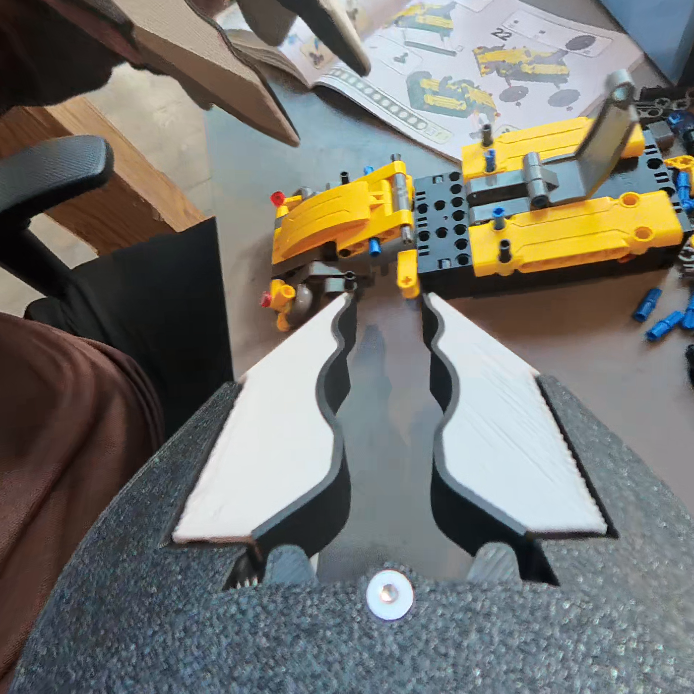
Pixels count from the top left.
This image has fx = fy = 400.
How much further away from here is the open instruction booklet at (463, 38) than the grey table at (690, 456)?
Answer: About 4.9 inches.
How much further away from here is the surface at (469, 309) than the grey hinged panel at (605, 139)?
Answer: About 1.9 inches.
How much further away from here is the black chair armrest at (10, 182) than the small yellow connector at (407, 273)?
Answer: About 10.1 inches.
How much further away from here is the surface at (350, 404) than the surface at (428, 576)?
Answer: About 1.5 inches.
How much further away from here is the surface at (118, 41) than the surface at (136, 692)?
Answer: About 4.9 inches.
